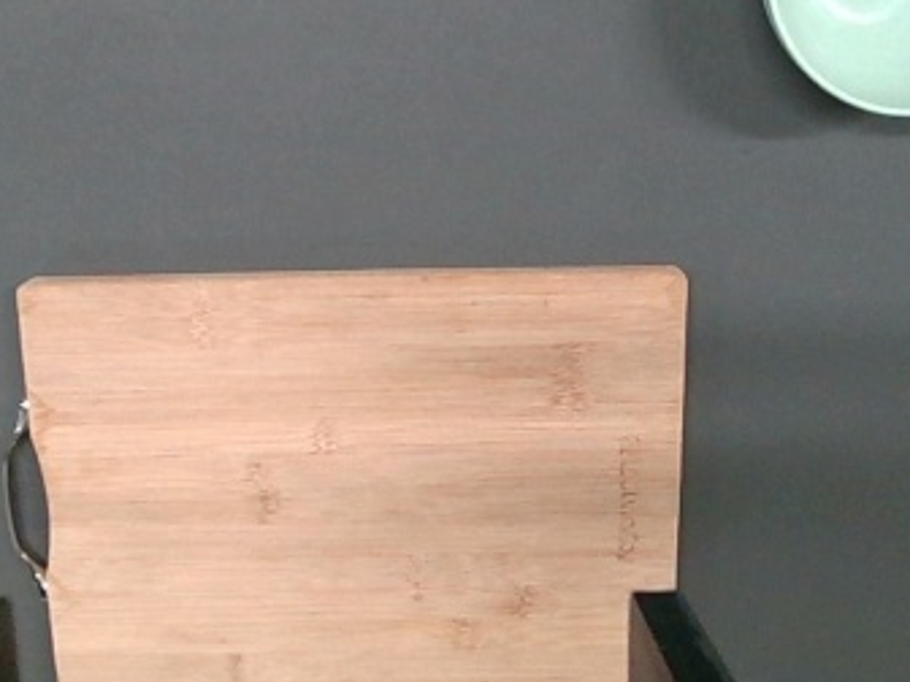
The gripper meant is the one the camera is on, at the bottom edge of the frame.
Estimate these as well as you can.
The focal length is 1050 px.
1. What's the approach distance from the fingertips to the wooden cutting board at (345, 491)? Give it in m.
0.369 metres
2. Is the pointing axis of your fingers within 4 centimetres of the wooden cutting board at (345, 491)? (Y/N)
N
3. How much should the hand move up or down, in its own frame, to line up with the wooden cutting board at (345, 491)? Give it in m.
down 0.086 metres
